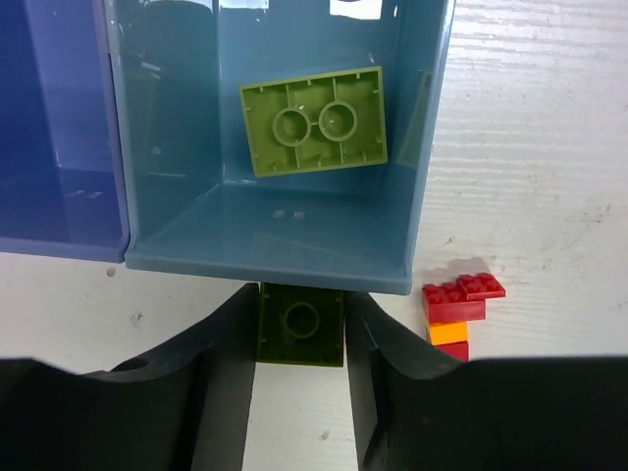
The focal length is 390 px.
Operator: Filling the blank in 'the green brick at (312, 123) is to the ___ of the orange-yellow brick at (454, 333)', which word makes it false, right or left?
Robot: Right.
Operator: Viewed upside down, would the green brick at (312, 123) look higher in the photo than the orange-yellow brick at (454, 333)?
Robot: No.
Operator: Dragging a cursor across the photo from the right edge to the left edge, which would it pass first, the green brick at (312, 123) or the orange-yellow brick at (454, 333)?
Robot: The orange-yellow brick.
